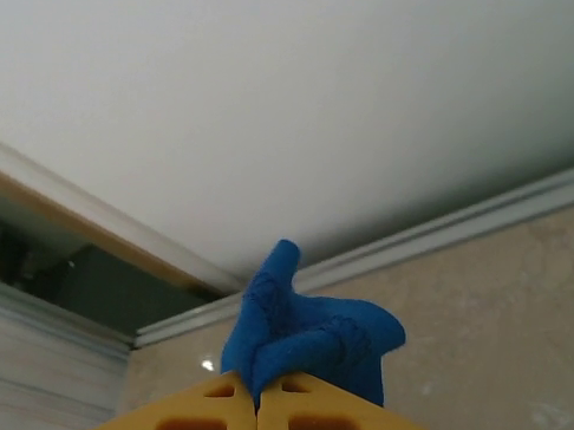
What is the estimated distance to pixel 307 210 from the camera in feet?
2.253

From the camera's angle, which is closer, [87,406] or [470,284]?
[470,284]

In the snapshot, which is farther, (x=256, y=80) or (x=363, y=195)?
(x=363, y=195)

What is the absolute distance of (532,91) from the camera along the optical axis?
49.7 centimetres

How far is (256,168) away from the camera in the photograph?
0.619m

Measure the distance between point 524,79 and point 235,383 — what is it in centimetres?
50.3

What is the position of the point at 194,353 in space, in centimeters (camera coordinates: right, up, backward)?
(-15.9, -23.8, -78.4)

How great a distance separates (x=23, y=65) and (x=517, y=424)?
0.619m

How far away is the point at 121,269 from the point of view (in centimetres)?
286.6

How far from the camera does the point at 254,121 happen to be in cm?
55.1

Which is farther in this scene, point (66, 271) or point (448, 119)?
point (66, 271)

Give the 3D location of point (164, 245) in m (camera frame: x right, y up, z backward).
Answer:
(-0.212, -0.052, -0.792)

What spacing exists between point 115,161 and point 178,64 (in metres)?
0.199

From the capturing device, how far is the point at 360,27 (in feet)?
1.470

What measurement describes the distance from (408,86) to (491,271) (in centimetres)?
21.5

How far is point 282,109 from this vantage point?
534mm

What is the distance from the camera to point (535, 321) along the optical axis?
0.454m
